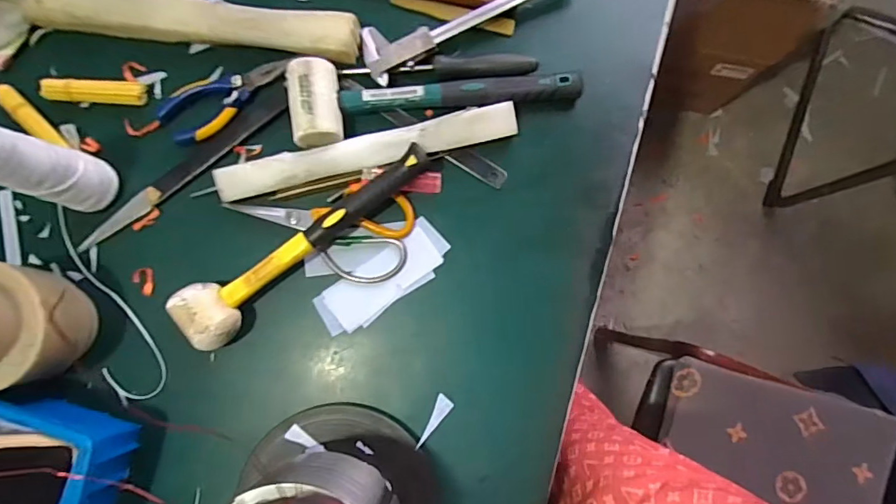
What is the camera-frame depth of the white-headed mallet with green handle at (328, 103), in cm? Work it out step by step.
Edges: (287, 98), (578, 98)
Real size parallel to the image plane: about 28.2 cm
Size in the image = 578 - 287 = 291 px
Focal length: about 500 px
Depth = focal length * real size / size in the image = 500 * 28.2 / 291 = 48.5 cm
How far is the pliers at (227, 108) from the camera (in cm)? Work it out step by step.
Edges: (185, 143), (277, 61)
Real size parallel to the image plane: about 12.4 cm
Size in the image = sqrt((277 - 185)^2 + (143 - 61)^2) = 123 px
Depth = focal length * real size / size in the image = 500 * 12.4 / 123 = 50.4 cm
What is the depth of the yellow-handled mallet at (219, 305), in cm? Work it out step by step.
Edges: (172, 321), (429, 160)
Real size parallel to the image plane: about 29.4 cm
Size in the image = sqrt((429 - 172)^2 + (321 - 160)^2) = 303 px
Depth = focal length * real size / size in the image = 500 * 29.4 / 303 = 48.5 cm
